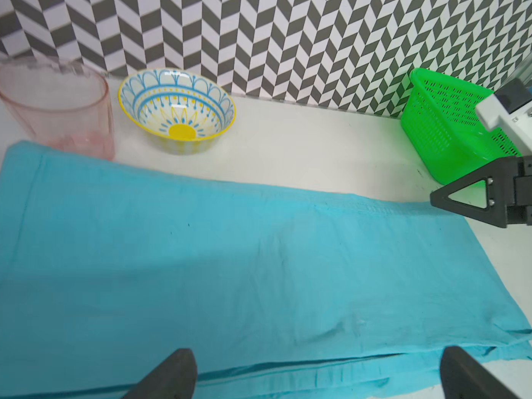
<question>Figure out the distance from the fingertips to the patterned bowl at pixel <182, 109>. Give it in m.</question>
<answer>roughly 0.366 m</answer>
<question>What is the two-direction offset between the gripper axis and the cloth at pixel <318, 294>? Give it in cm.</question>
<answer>Aligning the claw with the cloth at pixel <318, 294> in gripper coordinates takes 2.3 cm to the right and 12.6 cm down.</answer>
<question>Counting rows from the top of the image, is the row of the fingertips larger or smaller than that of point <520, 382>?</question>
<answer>The row number is smaller for the fingertips.</answer>
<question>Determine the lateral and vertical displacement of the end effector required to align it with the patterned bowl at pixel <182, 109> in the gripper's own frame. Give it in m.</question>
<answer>You'd move 0.166 m to the left and 0.032 m up.</answer>
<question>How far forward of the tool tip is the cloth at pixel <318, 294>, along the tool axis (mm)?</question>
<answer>149 mm from the fingertips.</answer>
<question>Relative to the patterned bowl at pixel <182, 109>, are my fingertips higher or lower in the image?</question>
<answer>In the image, the fingertips appear lower than the patterned bowl at pixel <182, 109>.</answer>
